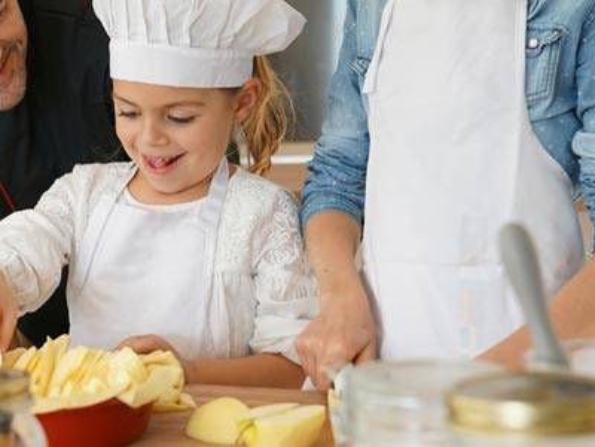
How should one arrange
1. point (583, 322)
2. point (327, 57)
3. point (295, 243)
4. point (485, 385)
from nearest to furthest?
point (485, 385), point (583, 322), point (295, 243), point (327, 57)

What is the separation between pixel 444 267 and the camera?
4.18ft

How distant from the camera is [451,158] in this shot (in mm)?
1256

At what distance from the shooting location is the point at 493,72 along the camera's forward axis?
124 centimetres

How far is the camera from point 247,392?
113 centimetres

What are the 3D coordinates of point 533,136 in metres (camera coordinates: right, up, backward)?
(0.23, 0.08, -1.23)

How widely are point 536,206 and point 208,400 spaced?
0.38 m

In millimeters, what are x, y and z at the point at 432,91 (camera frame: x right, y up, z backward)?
(134, 132, -1258)

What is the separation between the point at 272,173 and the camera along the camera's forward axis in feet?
8.99

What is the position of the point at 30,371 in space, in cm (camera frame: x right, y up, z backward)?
(-21, -12, -96)

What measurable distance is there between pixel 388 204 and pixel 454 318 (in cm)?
13

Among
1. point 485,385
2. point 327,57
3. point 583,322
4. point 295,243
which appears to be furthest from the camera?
point 327,57

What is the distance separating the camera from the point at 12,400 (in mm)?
597

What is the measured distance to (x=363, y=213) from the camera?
137 cm

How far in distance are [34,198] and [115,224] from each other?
36cm

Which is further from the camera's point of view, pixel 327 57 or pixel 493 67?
pixel 327 57

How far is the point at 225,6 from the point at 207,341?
373 millimetres

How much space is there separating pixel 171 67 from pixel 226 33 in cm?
7

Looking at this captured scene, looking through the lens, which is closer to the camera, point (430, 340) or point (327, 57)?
point (430, 340)

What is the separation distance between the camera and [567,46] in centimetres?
119

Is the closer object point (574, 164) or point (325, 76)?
point (574, 164)

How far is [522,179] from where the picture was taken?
123 centimetres

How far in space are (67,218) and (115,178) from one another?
77 mm
